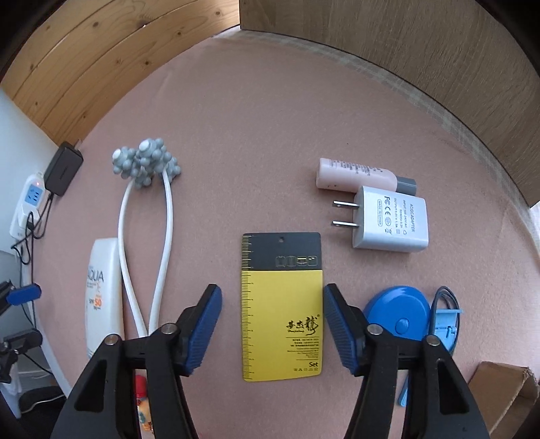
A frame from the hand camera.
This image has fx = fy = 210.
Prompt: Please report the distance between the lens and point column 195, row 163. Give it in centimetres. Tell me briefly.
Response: Depth: 14.4cm.

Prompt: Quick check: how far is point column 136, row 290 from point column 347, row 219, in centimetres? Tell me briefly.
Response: Straight line: 15.2cm.

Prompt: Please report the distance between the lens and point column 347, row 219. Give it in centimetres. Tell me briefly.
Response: Approximately 12.2cm.

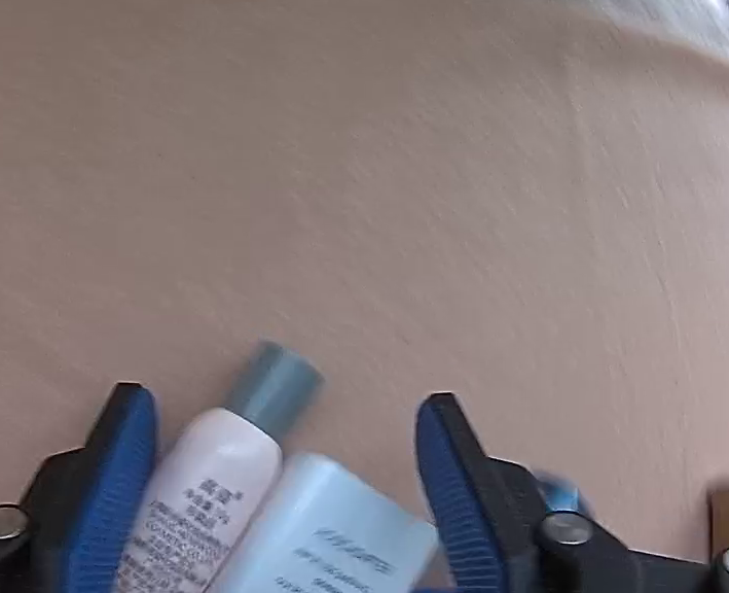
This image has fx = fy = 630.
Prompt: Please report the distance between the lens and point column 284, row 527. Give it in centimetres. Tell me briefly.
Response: Depth: 11.0cm.

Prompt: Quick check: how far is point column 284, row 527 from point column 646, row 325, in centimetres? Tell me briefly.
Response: Straight line: 13.6cm.

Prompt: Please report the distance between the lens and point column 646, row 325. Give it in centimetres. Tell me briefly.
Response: Approximately 19.1cm.

